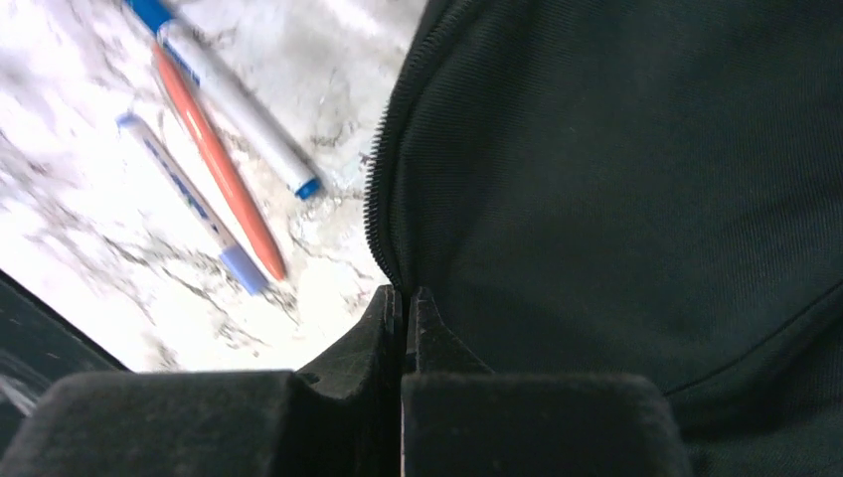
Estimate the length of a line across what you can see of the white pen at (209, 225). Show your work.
Real size ≈ 12.6 cm
Edges: (123, 115), (261, 291)
Apparent size = √((261 - 123)² + (291 - 115)²) = 224 px
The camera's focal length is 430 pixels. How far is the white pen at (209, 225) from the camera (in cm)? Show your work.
Distance from the camera = focal length · real size / apparent size = 430 · 12.6 / 224 = 24.2 cm
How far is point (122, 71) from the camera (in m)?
0.24
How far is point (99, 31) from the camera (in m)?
0.24
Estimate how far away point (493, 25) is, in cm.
16.0
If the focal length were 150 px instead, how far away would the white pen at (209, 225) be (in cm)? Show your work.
Distance from the camera = focal length · real size / apparent size = 150 · 12.6 / 224 = 8.4 cm
